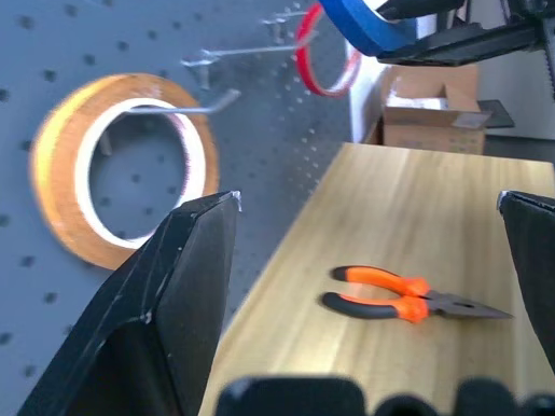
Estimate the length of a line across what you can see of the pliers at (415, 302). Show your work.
True span ~ 4.2 cm
Edge pixels: (413, 323), (418, 278)
Span in the image = sqrt((418 - 413)**2 + (323 - 278)**2) = 45 px
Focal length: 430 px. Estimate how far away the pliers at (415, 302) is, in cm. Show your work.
Depth = focal length * true span / span in the image = 430 * 4.2 / 45 = 40.1 cm
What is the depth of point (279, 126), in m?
0.430
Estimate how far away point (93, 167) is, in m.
0.220
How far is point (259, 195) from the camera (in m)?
0.405
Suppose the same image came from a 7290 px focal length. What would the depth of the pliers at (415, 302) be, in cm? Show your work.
Depth = focal length * true span / span in the image = 7290 * 4.2 / 45 = 680.4 cm
